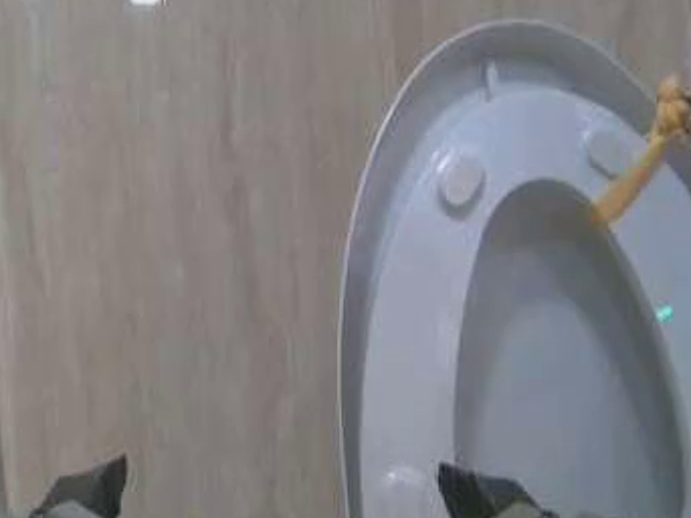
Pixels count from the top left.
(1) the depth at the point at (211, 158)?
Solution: I'd say 90.6cm.
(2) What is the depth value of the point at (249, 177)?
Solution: Maybe 91.7cm.
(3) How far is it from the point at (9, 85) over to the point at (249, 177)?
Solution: ~34.5cm
